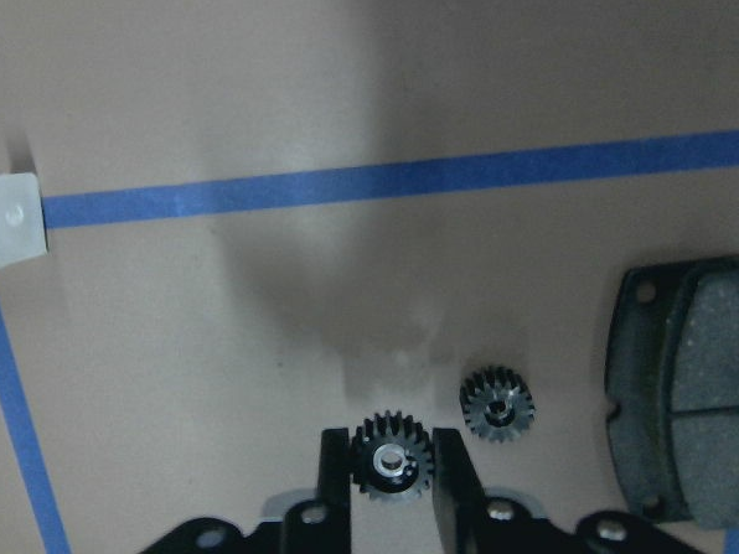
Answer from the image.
Please say if the gear seen at x=497, y=405 is on the left or right of the tool.

right

